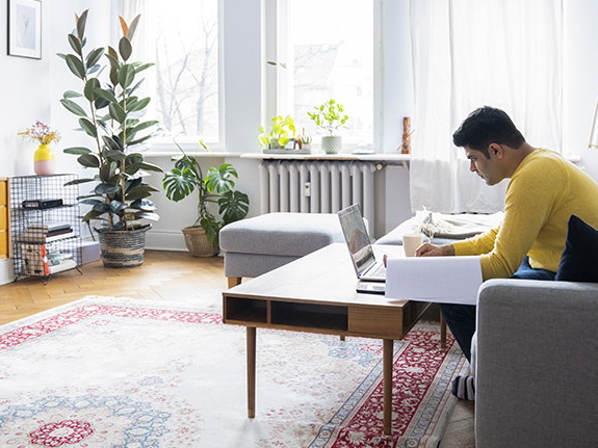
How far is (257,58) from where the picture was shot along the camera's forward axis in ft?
18.6

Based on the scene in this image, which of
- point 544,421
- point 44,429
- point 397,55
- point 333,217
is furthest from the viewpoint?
point 397,55

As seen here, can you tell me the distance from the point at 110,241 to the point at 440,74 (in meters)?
2.66

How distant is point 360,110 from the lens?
18.2ft

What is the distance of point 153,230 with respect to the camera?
6151mm

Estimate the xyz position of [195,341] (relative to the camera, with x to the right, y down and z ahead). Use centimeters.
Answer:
(-47, 53, 333)

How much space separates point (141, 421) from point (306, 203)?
3.29m

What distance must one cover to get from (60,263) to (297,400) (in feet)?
9.35

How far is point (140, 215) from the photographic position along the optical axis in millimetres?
5484

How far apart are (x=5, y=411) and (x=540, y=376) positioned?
1.80 meters

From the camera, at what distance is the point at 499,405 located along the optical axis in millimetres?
1673

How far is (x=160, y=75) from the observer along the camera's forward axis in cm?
617

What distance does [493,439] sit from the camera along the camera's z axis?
168 cm

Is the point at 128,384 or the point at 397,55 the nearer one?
the point at 128,384

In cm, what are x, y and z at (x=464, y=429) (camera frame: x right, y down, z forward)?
(53, 65, 226)

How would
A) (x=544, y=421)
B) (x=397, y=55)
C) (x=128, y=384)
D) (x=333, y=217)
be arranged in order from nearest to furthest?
1. (x=544, y=421)
2. (x=128, y=384)
3. (x=333, y=217)
4. (x=397, y=55)

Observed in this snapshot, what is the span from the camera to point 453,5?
194 inches

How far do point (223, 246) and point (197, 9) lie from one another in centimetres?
264

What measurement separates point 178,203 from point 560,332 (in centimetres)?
474

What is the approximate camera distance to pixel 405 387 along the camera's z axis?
8.71 feet

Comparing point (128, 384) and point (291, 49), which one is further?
point (291, 49)

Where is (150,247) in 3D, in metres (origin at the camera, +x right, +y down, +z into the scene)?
(-1.24, 0.20, 6.17)
